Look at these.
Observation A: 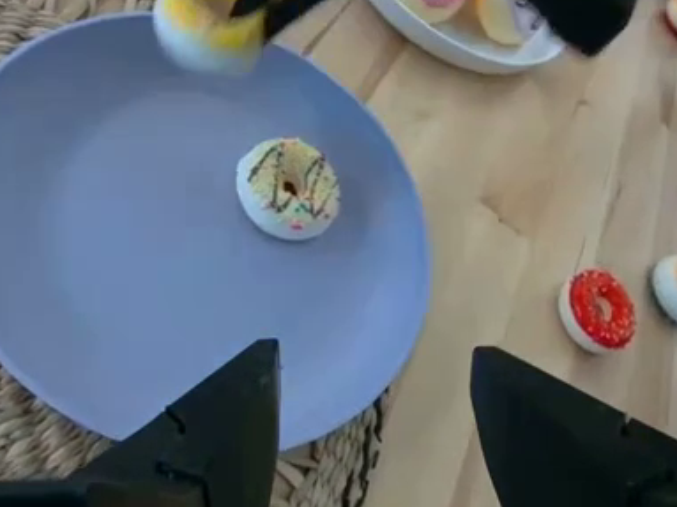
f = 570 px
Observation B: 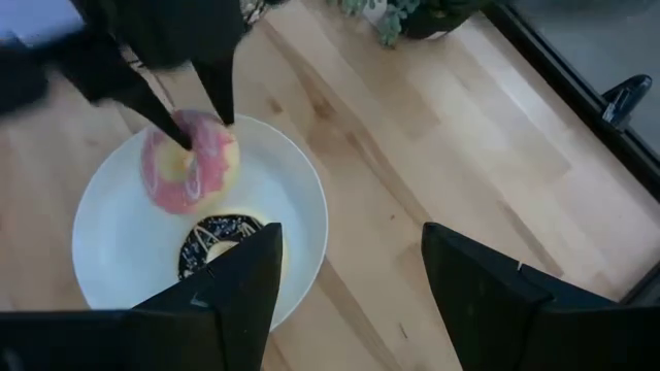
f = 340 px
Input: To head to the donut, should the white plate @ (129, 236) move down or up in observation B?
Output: Up.
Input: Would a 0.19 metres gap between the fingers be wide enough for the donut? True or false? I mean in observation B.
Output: True.
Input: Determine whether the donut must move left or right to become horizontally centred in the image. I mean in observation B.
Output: Right.
